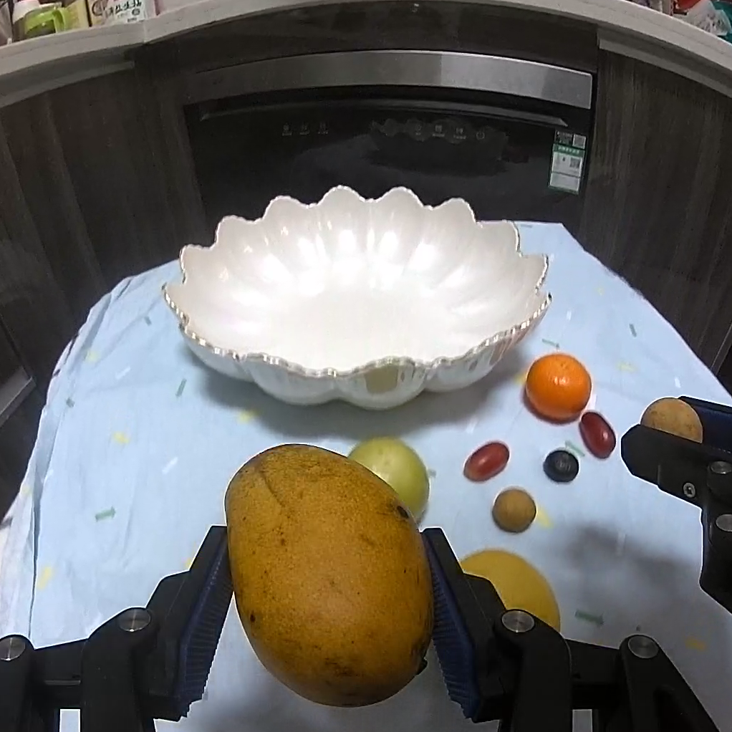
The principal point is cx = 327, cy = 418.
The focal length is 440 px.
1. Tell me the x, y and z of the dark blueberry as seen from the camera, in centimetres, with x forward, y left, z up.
(22.8, -13.7, -2.3)
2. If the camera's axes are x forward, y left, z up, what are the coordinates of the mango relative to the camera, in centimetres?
(8.7, -0.1, -3.1)
